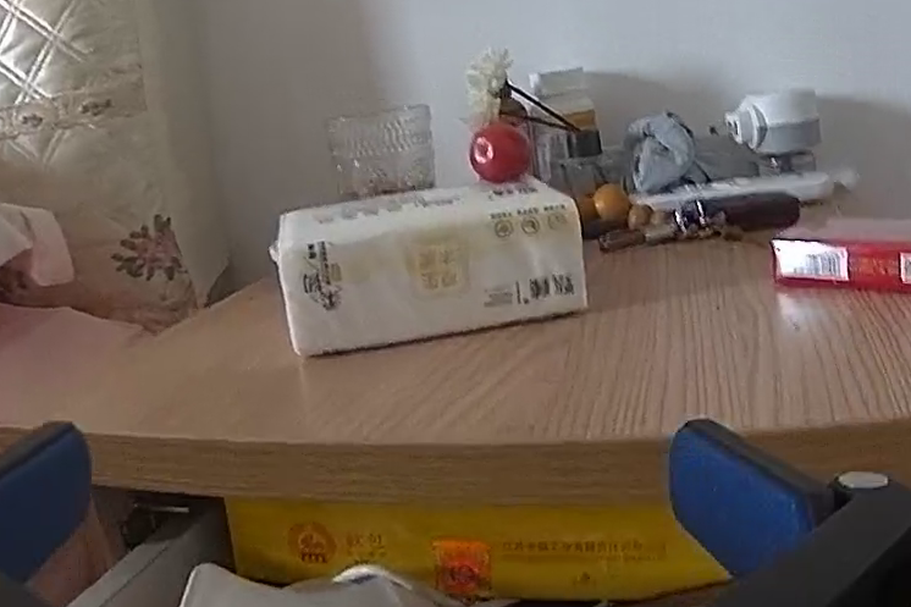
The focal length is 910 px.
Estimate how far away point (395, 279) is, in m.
0.389
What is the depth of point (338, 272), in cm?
38.7
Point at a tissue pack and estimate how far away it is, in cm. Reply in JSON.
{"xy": [434, 275], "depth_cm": 39.0}
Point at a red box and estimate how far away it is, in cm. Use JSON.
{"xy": [861, 263], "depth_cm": 35.5}
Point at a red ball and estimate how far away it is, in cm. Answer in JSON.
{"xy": [497, 155], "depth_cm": 43.4}
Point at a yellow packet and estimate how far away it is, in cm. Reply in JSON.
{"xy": [464, 537], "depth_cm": 36.5}
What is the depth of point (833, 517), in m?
0.082
